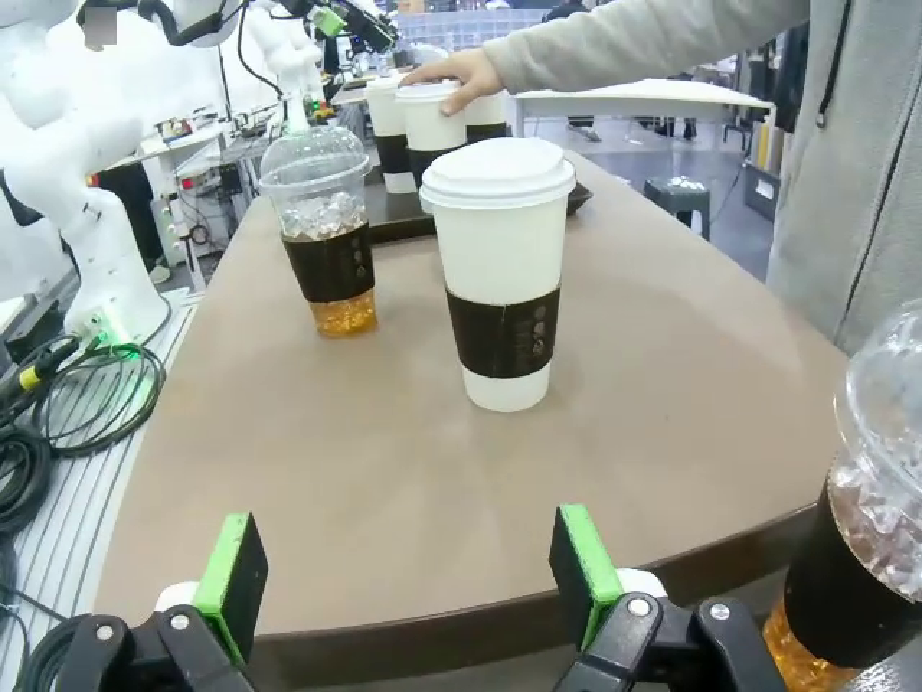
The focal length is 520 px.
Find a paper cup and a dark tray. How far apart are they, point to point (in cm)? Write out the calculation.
Paper cup: at (434, 136), depth ≈ 58.8 cm
Dark tray: at (398, 222), depth ≈ 59.5 cm
Gap in the image plane ≈ 11.6 cm
Depth gap = 59.5 - 58.8 = 0.7 cm
Straight-line distance = √(gap in the image plane² + depth gap²) = √(11.6² + 0.7²) = 11.6 cm
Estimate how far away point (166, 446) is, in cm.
35.2
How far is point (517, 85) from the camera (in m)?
0.550
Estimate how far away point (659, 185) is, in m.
2.193
